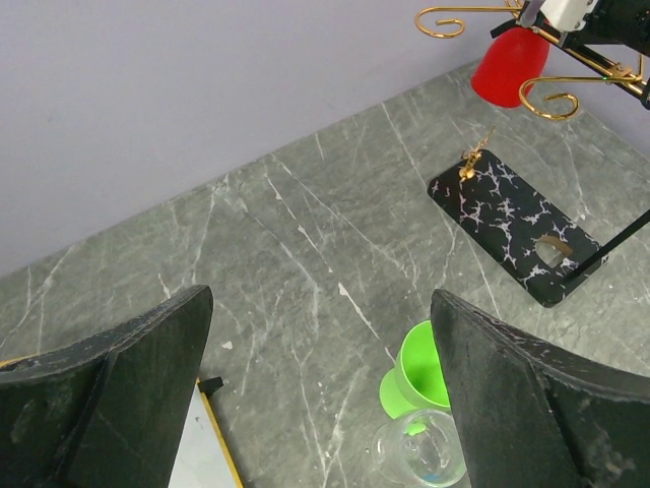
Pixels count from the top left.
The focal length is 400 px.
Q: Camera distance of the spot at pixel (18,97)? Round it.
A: Around 42 cm.
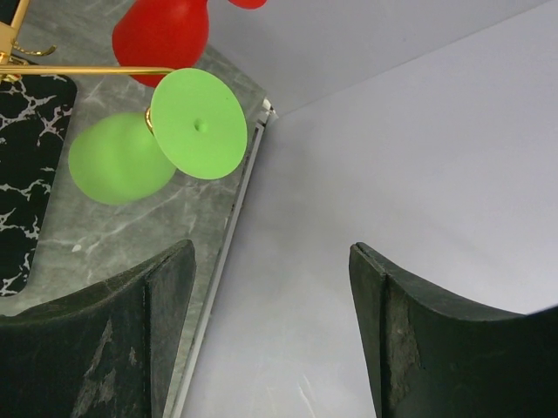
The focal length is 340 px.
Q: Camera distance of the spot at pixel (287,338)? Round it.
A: Around 45 cm.
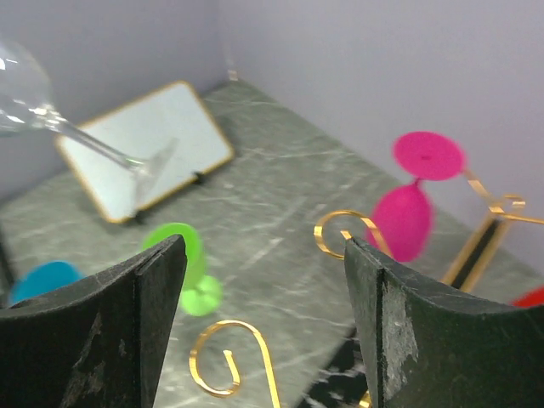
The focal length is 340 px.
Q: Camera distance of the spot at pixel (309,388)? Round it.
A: Around 48 cm.
